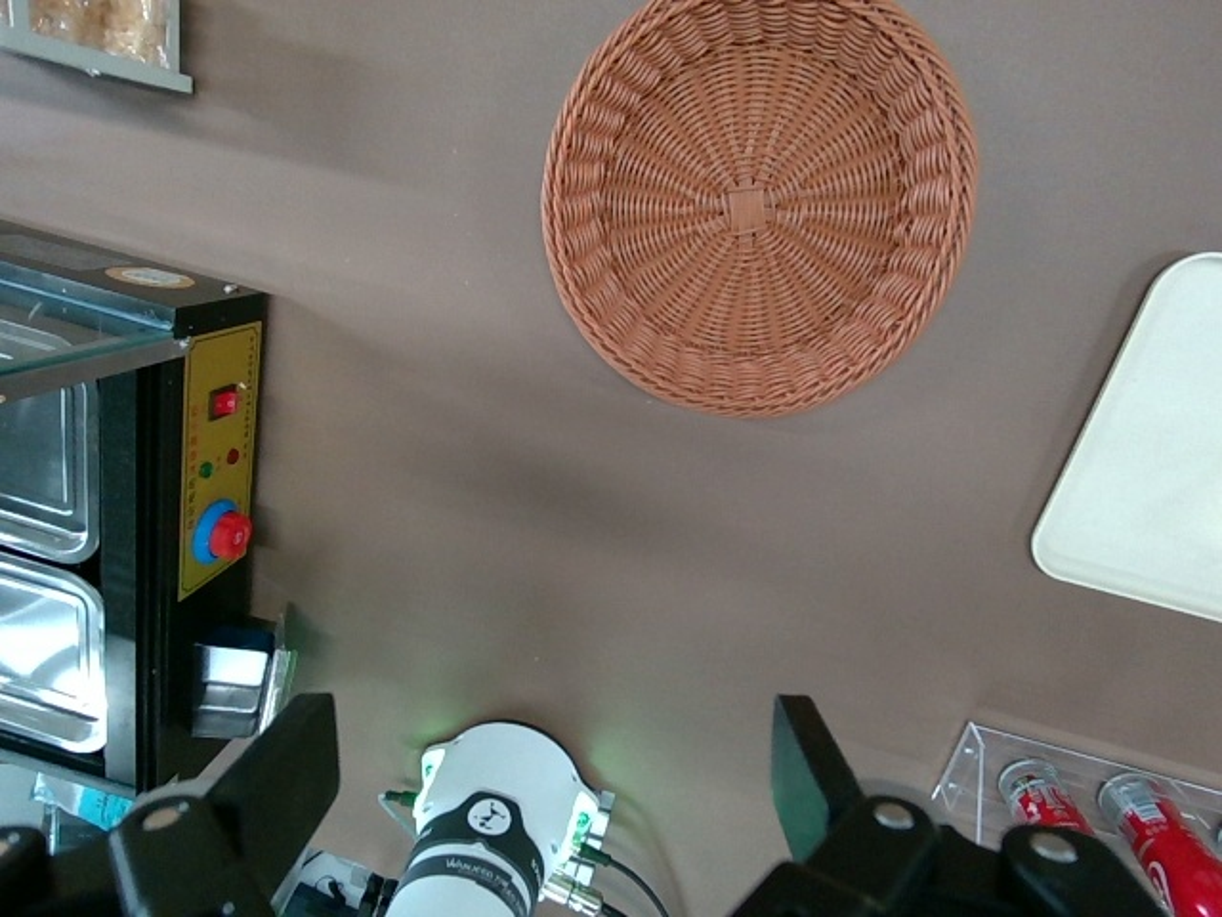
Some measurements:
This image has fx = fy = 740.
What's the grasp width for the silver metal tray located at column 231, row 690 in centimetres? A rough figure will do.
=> 6 centimeters
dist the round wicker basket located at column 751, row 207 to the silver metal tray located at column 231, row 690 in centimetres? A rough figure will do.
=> 63 centimeters
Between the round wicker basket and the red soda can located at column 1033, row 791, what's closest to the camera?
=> the round wicker basket
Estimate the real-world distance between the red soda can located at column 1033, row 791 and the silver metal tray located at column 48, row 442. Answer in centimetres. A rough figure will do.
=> 89 centimeters
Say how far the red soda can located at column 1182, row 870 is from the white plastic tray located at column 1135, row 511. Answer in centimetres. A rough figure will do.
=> 28 centimeters
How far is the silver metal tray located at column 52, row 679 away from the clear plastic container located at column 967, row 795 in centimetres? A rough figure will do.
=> 87 centimeters
